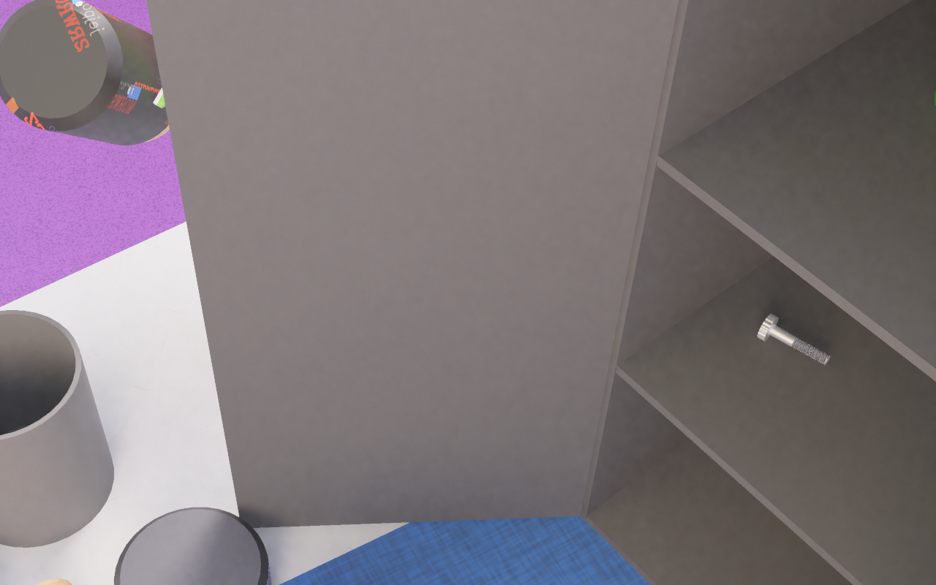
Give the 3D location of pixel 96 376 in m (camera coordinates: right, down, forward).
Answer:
(-0.241, 0.055, 0.868)

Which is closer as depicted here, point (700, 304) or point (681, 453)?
point (700, 304)

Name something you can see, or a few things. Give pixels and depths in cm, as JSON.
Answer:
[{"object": "jar", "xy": [81, 73], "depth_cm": 67.2}]

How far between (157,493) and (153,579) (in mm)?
85

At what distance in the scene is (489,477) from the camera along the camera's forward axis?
0.770m

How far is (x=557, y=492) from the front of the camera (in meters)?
0.787

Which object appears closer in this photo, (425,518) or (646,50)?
(646,50)

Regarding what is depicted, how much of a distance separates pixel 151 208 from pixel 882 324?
1756 mm

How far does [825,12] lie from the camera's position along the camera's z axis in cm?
60.2

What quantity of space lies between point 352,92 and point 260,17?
51 mm

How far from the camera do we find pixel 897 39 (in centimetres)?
63.8

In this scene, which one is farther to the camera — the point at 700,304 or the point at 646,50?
the point at 700,304

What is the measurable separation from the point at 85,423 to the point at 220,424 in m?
0.112

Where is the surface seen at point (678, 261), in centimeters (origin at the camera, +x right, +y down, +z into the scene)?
(10.4, -1.5, 66.4)

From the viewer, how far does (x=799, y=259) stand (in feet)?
1.782

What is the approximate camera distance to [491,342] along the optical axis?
2.214ft

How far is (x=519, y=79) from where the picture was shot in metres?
0.544

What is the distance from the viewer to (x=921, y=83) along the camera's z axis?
2.025ft
